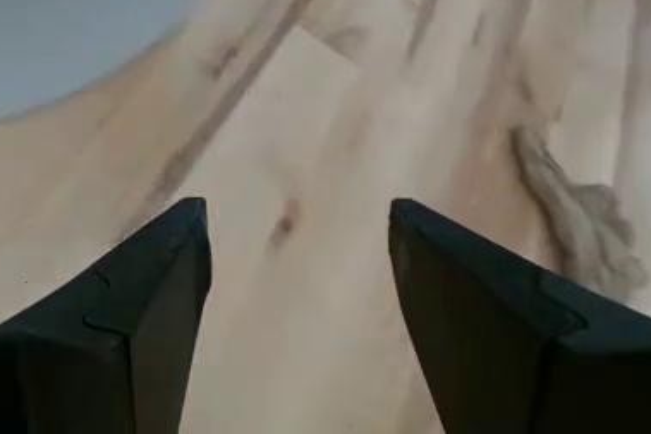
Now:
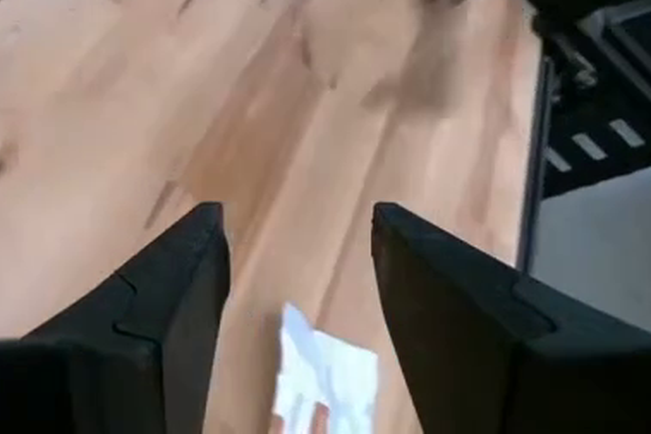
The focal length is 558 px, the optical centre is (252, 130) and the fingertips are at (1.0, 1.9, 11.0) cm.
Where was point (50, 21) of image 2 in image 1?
[302, 85]
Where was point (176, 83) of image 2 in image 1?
[416, 132]
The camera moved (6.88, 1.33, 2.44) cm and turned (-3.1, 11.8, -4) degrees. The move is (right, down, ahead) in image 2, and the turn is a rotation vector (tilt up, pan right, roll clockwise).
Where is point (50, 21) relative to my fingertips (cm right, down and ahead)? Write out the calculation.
Same point in image 1: (302, 85)
Lens distortion: small
Without the rotation = (302, 85) rotated by (3.1, -11.8, 4) degrees = (191, 54)
Parallax in x = 191 − 50 = 141 px
Pixels from centre = 191 − 252 = -61 px
Depth = (focal length × move right − pixels from centre × move ahead) / parallax = (558 × 6.88 − (-61) × 2.44) / 141 = (3839.04 − (-148.84)) / 141 = 3987.88 / 141 = 28.3 cm
Right of the camera = (x − centre x) × depth / focal length = (50 − 252) × 28.3 / 558 = -10.2 cm
Down from the camera = (y − centre y) × depth / focal length = (21 − 130) × 28.3 / 558 = -5.5 cm
From the fingertips = (right, down, depth) − fingertips = (-10.2, -5.5, 28.3) − (1.0, 1.9, 11.0) = (-11.2, -7.4, 17.3) cm
If I closed now, would that point be between the fingertips? no
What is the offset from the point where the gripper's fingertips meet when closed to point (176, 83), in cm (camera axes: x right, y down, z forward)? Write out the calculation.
Same point in image 1: (416, 132)
Lens distortion: small
Without the rotation = (416, 132) rotated by (3.1, -11.8, 4) degrees = (297, 109)
Parallax in x = 297 − 176 = 121 px
Pixels from centre = 297 − 252 = 45 px
Depth = (focal length × move right − pixels from centre × move ahead) / parallax = (558 × 6.88 − 45 × 2.44) / 121 = (3839.04 − 109.8) / 121 = 3729.24 / 121 = 30.8 cm
Right of the camera = (x − centre x) × depth / focal length = (176 − 252) × 30.8 / 558 = -4.2 cm
Down from the camera = (y − centre y) × depth / focal length = (83 − 130) × 30.8 / 558 = -2.6 cm
From the fingertips = (right, down, depth) − fingertips = (-4.2, -2.6, 30.8) − (1.0, 1.9, 11.0) = (-5.2, -4.5, 19.8) cm
If I closed now, would that point be between the fingertips? no
